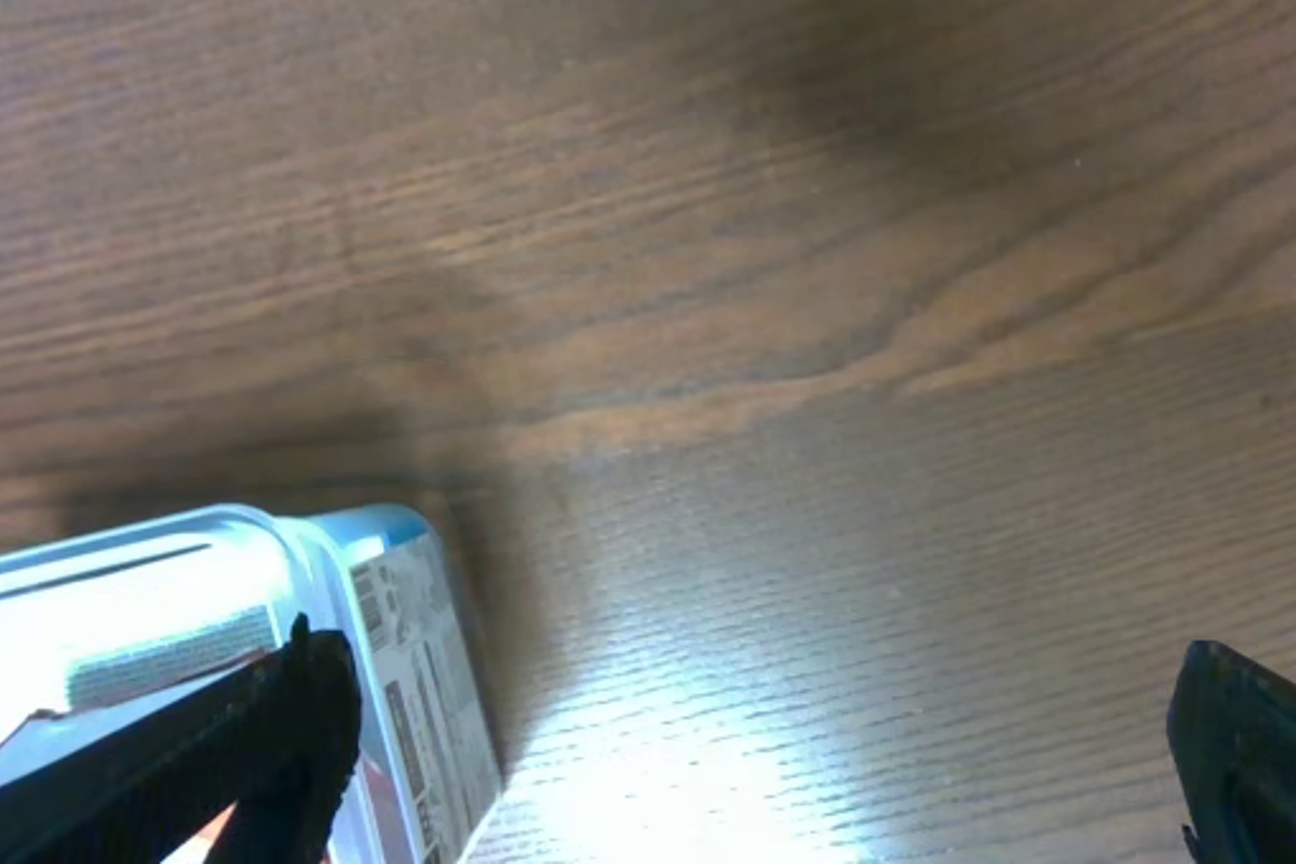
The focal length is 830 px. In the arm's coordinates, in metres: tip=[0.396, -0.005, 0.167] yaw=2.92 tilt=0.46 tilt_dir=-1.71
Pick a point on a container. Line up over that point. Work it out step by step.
Container: pixel (100, 613)
Where the gripper would land: (788, 527)
Error right in the image ≈ -0.182 m
Error up in the image ≈ -0.019 m
Image right, in the arm's axes = (cos(yaw), sin(yaw)) = (cos(2.92), sin(2.92)) = (-0.976, 0.220)
Image up, in the arm's axes = (-sin(yaw), cos(yaw)) = (-0.220, -0.976)
Move = error right × image right + error up × image up = -0.182 × (-0.976, 0.220) + (-0.019) × (-0.220, -0.976) = (0.182, -0.021) m
Goal = tip + move = (0.396, -0.005) + (0.182, -0.021) = (0.578, -0.026) m
Distance to move = √(0.182² + (-0.021)²) = 0.183 m
Lined up before the move (within 0.02 m)? 0.183 ≥ 0.02, so no
